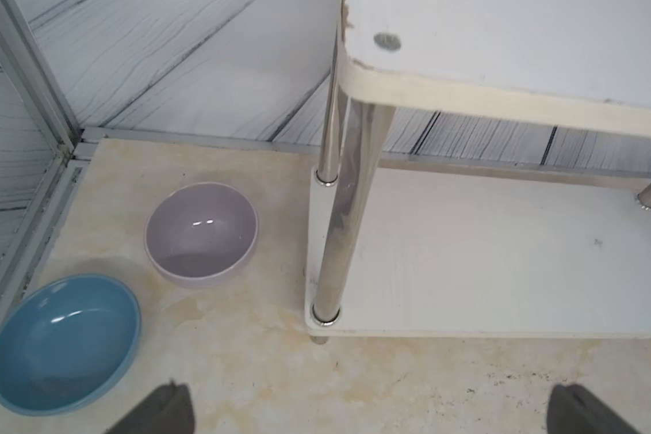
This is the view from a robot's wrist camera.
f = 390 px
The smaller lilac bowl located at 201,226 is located 398 millimetres from the end effector's fingertips.
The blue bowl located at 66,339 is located 407 millimetres from the end effector's fingertips.
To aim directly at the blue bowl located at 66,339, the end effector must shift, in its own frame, down.
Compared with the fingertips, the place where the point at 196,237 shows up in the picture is higher.
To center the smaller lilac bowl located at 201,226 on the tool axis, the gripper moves 183 millimetres left and 163 millimetres down.
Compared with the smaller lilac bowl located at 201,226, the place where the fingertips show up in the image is lower.
